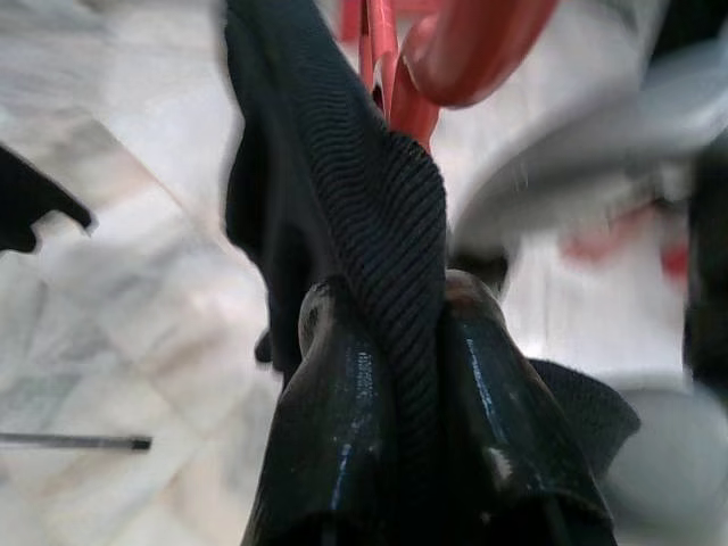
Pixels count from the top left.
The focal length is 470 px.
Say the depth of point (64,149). 103.9 centimetres
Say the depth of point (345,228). 7.7 centimetres
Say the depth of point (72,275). 94.1 centimetres
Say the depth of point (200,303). 92.1 centimetres
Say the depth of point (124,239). 96.7 centimetres
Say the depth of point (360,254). 7.3 centimetres
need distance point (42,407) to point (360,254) 102.9 centimetres
